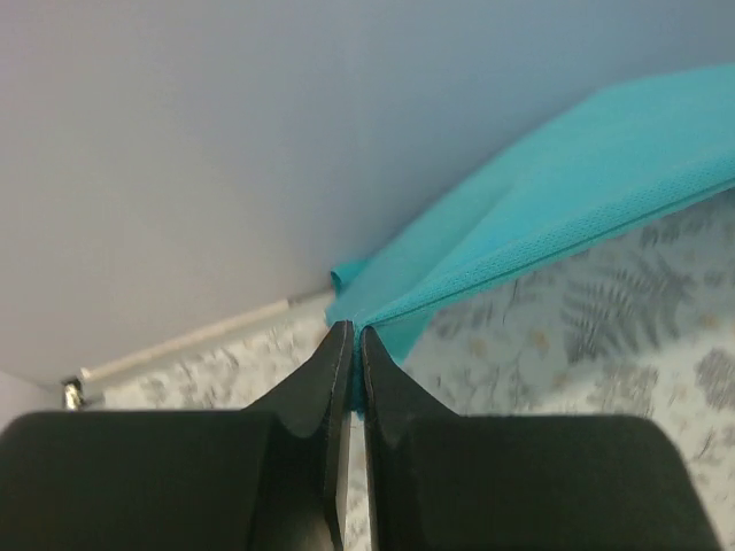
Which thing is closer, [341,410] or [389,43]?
[341,410]

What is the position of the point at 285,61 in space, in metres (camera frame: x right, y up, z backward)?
(-0.046, 0.138, -0.284)

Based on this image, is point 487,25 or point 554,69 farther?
point 554,69

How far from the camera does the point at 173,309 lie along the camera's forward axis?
1.451 feet

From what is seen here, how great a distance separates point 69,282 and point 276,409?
368 mm

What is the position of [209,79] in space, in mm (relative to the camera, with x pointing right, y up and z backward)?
(-92, 124, -277)

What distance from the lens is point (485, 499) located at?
0.096 feet

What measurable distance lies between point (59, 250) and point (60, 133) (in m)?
0.11

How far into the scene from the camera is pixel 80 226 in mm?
330

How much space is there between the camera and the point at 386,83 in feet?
1.05

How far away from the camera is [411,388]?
0.297 feet

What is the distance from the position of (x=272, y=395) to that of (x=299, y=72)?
0.858 ft

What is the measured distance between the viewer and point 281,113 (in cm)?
31.3

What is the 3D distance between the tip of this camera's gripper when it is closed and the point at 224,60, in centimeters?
21.0

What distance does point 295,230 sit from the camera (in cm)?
41.1

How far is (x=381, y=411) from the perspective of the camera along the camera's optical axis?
0.08 meters

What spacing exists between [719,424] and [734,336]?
87 millimetres

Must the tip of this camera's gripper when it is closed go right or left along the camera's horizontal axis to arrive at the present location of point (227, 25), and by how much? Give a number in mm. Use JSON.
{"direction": "left", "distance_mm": 74}

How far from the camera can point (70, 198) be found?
1.013ft

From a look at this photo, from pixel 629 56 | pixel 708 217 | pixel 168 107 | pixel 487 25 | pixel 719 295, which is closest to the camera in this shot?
pixel 168 107

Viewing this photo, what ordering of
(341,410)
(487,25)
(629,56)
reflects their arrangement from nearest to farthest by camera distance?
(341,410) → (487,25) → (629,56)

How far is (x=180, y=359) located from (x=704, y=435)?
0.48 m

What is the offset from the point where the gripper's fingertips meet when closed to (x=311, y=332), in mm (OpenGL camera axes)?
(-46, -36, -311)

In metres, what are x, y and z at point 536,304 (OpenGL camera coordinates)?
(0.176, -0.025, -0.443)

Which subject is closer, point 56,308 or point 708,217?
point 56,308

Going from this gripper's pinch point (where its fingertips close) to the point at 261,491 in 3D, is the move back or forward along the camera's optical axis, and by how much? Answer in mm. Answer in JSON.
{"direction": "back", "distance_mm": 117}

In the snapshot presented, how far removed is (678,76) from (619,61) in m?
0.06
